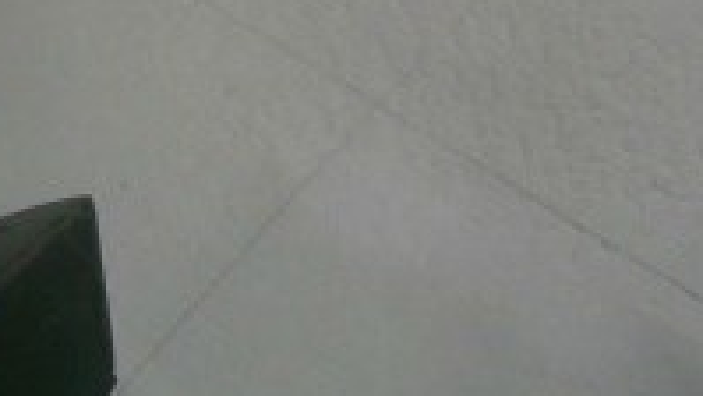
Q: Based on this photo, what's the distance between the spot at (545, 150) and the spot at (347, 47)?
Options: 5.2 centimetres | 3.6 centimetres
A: 5.2 centimetres
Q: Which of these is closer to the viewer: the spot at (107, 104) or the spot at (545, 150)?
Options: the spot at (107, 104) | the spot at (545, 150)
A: the spot at (545, 150)
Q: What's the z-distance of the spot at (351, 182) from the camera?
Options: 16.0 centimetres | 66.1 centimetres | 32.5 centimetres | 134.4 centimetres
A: 16.0 centimetres
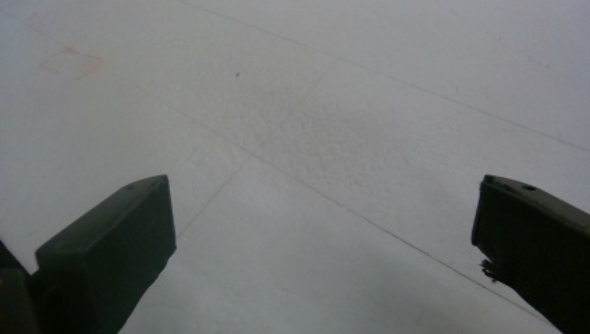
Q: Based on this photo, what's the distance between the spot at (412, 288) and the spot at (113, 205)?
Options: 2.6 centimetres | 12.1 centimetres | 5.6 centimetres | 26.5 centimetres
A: 12.1 centimetres
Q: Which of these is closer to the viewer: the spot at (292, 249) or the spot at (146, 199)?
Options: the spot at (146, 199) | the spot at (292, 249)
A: the spot at (146, 199)
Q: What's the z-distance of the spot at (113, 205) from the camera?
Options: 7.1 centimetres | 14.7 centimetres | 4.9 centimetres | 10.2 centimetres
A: 7.1 centimetres
